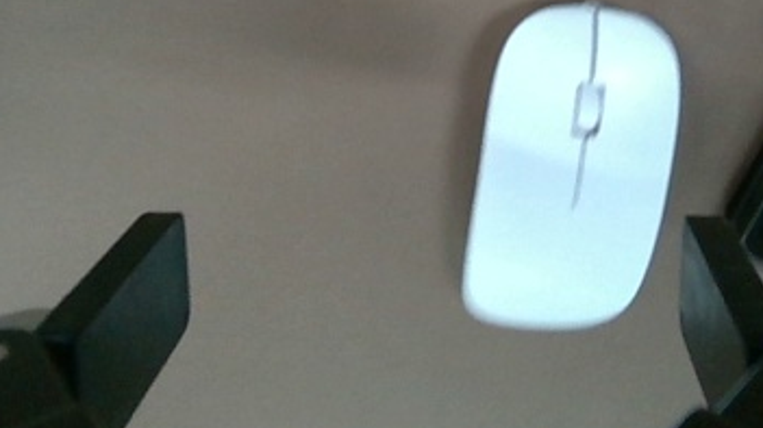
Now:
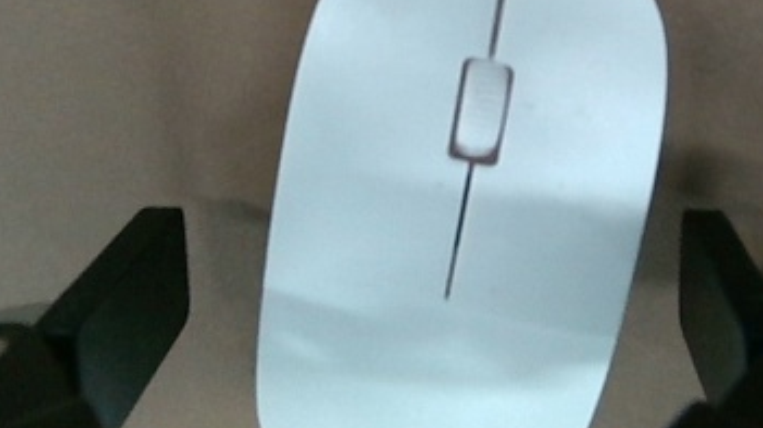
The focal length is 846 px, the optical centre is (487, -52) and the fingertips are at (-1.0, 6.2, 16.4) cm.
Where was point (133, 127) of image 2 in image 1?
[386, 140]
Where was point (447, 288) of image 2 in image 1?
[573, 203]
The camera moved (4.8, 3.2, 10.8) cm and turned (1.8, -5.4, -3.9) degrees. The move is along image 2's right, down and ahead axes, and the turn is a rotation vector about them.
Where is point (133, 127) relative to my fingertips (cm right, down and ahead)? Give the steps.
Match in image 1: (386, 140)
Lens distortion: small
With the camera's turn undone = (386, 140) rotated by (-1.8, 5.4, 3.9) degrees = (452, 162)
Parallax in x = 452 - 133 = 319 px
Pixels from centre = 452 - 487 = -35 px
Depth = (focal length * move right - pixels from centre * move ahead) / parallax = (846 * 4.8 - (-35) * 10.8) / 319 = (4060.8 - (-378)) / 319 = 4438.8 / 319 = 13.9 cm
Right of the camera = (x - centre x) * depth / focal length = (133 - 487) * 13.9 / 846 = -5.8 cm
Down from the camera = (y - centre y) * depth / focal length = (127 - (-52)) * 13.9 / 846 = 2.9 cm
Offset = (right, down, depth) - fingertips = (-5.8, 2.9, 13.9) - (-1.0, 6.2, 16.4) = (-4.8, -3.3, -2.5) cm
Between the fingers? no
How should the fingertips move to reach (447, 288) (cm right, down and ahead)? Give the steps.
Match in image 1: (573, 203)
Lens distortion: small
With the camera's turn undone = (573, 203) rotated by (-1.8, 5.4, 3.9) degrees = (637, 244)
Parallax in x = 637 - 447 = 190 px
Pixels from centre = 637 - 487 = 150 px
Depth = (focal length * move right - pixels from centre * move ahead) / parallax = (846 * 4.8 - 150 * 10.8) / 190 = (4060.8 - 1620) / 190 = 2440.8 / 190 = 12.8 cm
Right of the camera = (x - centre x) * depth / focal length = (447 - 487) * 12.8 / 846 = -0.6 cm
Down from the camera = (y - centre y) * depth / focal length = (288 - (-52)) * 12.8 / 846 = 5.1 cm
Offset = (right, down, depth) - fingertips = (-0.6, 5.1, 12.8) - (-1.0, 6.2, 16.4) = (0.4, -1.1, -3.6) cm
Between the fingers? maybe
